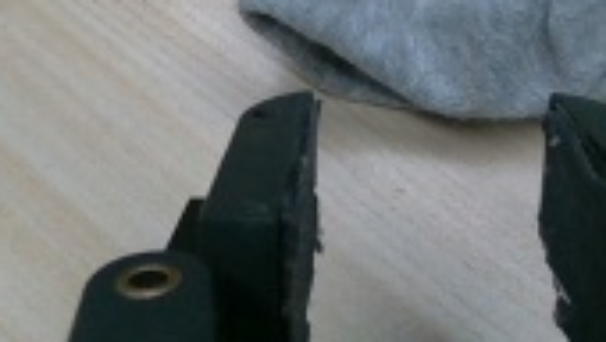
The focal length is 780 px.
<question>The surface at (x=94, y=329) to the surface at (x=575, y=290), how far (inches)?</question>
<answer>About 2.1 in.</answer>
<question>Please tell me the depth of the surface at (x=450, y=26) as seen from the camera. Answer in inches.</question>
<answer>It's about 5.6 in away.</answer>
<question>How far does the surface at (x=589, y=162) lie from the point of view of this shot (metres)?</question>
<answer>That's 0.083 m.</answer>
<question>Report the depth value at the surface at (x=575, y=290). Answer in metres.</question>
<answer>0.087 m.</answer>
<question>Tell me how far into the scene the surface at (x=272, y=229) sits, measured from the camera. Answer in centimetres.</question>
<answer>Approximately 7.3 cm.</answer>
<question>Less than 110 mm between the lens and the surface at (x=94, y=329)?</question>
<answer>yep</answer>
